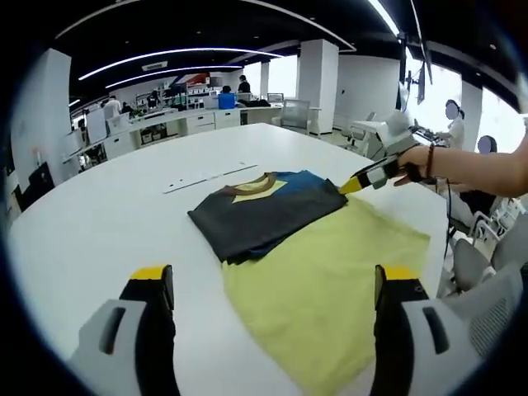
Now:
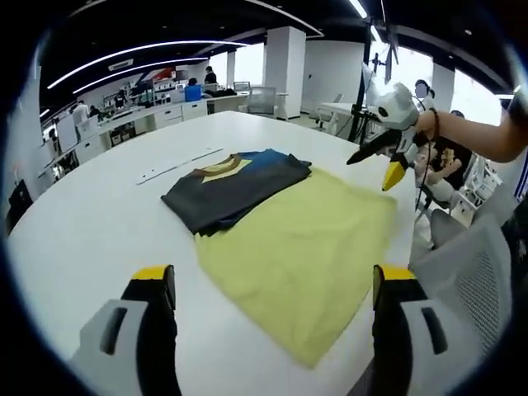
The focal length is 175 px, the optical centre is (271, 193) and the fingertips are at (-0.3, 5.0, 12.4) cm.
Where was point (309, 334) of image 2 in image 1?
[328, 376]
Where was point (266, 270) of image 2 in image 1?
[295, 308]
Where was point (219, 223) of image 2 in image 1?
[249, 252]
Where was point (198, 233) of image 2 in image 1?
[226, 261]
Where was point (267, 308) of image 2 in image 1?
[291, 348]
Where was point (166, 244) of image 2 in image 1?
[189, 266]
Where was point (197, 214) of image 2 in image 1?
[226, 239]
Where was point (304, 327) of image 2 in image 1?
[324, 368]
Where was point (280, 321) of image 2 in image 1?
[302, 361]
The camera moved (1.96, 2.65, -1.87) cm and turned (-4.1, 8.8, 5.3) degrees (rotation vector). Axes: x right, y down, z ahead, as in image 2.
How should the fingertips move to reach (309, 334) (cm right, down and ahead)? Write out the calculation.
Match in image 1: (328, 376)
Lens distortion: too large to triangulate
Depth ≈ 13.7 cm
Right of the camera ≈ 4.0 cm
Down from the camera ≈ 15.1 cm
From the fingertips = (right, down, depth) - fingertips = (4.0, 15.1, 13.7) - (-0.3, 5.0, 12.4) = (4.3, 10.1, 1.3) cm
If I closed now, would that point be between the fingertips? no
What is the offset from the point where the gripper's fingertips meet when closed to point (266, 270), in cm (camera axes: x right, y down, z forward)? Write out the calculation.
Match in image 1: (295, 308)
Lens distortion: too large to triangulate
Depth ≈ 20.8 cm
Right of the camera ≈ -0.6 cm
Down from the camera ≈ 9.8 cm
From the fingertips = (right, down, depth) - fingertips = (-0.6, 9.8, 20.8) - (-0.3, 5.0, 12.4) = (-0.3, 4.8, 8.4) cm
If I closed now, would that point be between the fingertips? no
